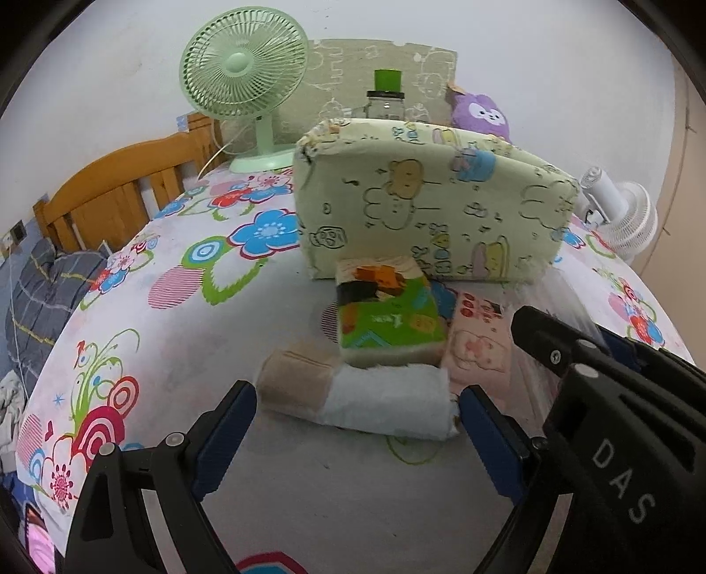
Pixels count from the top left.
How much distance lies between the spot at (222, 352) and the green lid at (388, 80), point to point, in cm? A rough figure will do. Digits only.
51

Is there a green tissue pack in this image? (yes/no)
Yes.

